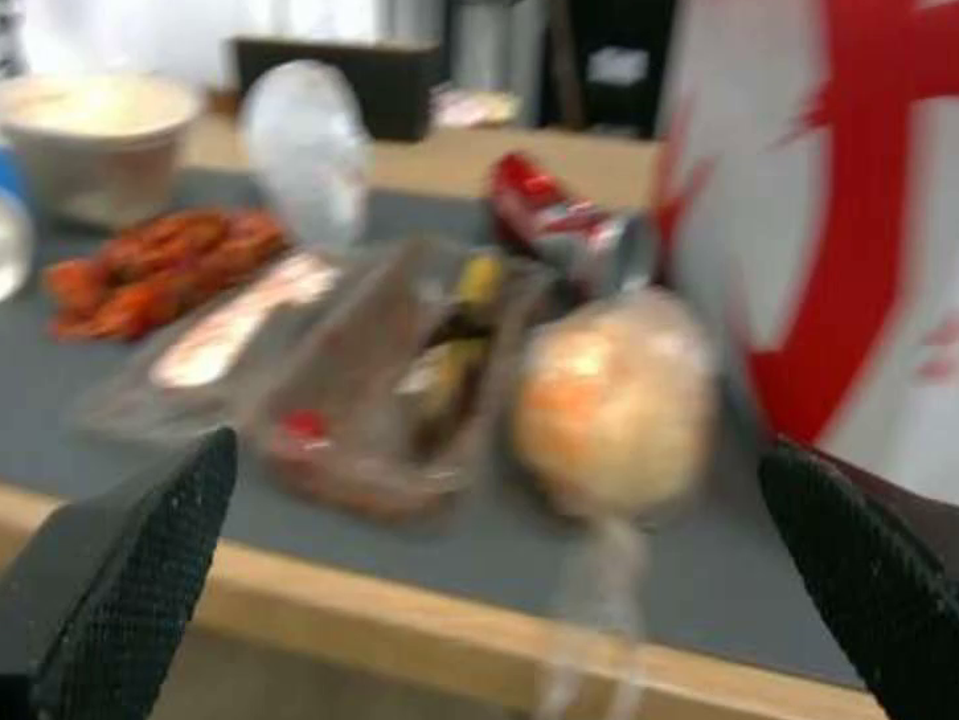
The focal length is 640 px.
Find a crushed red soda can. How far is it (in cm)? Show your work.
Pixel: (546, 223)
Opposite edges: (489, 188), (643, 282)
Apparent size = √((643 - 489)² + (282 - 188)²) = 180 px
Physical size ≈ 12.0 cm
Depth = focal length × physical size / apparent size = 640 × 12.0 / 180 = 42.7 cm
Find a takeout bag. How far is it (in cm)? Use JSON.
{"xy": [864, 199], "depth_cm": 23.1}
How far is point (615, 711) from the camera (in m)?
0.211
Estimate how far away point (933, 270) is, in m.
0.202
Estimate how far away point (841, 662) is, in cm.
21.6
